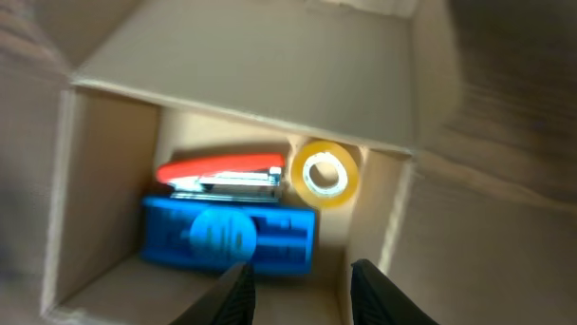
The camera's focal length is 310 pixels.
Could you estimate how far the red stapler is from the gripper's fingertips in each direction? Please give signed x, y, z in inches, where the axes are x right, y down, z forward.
-2.0, -1.1, 6.3

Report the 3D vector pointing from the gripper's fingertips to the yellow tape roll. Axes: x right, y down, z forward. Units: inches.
0.7, -2.0, 6.2

